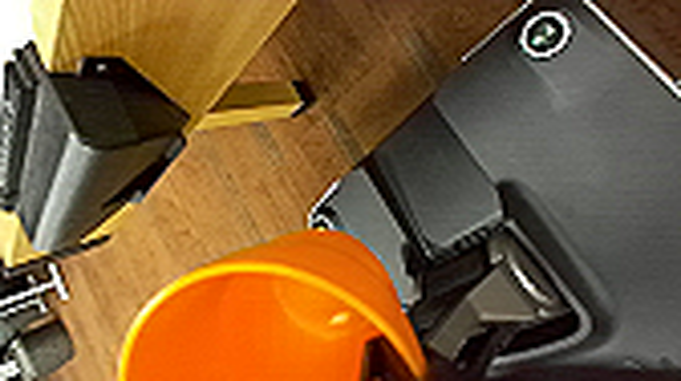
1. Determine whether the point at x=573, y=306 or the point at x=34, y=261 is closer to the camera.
point at x=573, y=306
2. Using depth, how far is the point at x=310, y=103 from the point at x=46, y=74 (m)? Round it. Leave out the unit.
0.92
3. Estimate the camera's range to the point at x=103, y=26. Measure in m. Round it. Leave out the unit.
0.20
